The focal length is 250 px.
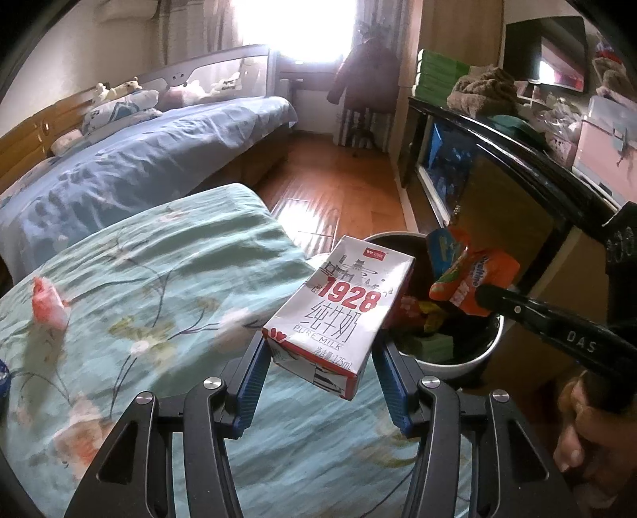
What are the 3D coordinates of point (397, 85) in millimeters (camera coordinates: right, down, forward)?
(582, -1450, 1440)

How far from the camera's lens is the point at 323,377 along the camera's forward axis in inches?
3.85

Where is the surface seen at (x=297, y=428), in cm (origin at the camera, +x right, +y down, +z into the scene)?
(-1.5, 9.7, 13.7)

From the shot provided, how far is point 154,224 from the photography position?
27.7 centimetres

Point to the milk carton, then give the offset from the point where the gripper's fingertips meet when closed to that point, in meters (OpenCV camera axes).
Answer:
(339, 314), offset (0.008, -0.018, -0.025)

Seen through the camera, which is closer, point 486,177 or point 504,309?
point 504,309

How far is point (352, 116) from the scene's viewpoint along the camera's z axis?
1897 mm

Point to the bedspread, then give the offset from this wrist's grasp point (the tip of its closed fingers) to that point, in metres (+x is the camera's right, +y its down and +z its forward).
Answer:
(159, 287), offset (-0.157, -0.022, 0.076)

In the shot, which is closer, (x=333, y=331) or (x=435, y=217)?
(x=333, y=331)

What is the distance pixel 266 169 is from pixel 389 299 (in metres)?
1.47

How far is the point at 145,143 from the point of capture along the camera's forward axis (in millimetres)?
486

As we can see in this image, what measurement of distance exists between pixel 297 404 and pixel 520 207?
17.31 inches

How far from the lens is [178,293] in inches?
8.02

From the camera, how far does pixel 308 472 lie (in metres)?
0.12

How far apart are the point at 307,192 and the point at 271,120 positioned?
48.2cm

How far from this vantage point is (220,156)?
80.0cm

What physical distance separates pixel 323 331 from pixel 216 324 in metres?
0.12

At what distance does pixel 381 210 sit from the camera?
1318mm

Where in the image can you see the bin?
[458,364]

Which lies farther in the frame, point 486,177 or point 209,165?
point 209,165
